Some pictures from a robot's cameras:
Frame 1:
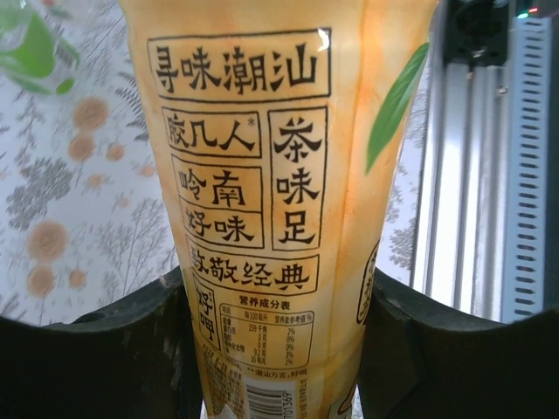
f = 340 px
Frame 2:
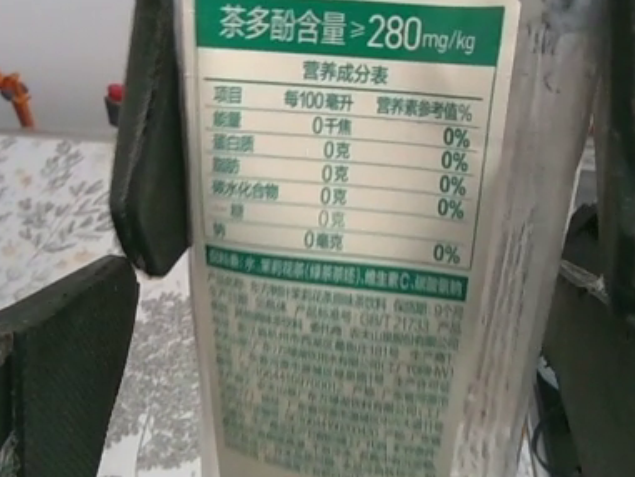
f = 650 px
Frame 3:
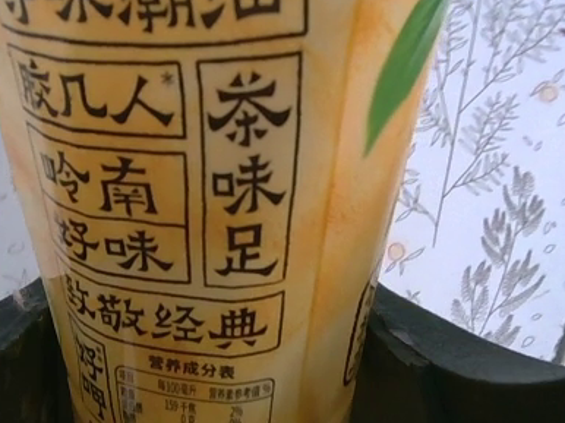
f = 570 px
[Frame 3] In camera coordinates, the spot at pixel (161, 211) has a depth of 2.6 in.
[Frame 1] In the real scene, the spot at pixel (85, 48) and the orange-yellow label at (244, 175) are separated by 17.3 in, point to point.
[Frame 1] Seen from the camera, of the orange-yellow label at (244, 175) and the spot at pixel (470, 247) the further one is the spot at pixel (470, 247).
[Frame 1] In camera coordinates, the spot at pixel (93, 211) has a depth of 14.2 in.
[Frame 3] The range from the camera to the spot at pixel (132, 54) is 2.2 in.
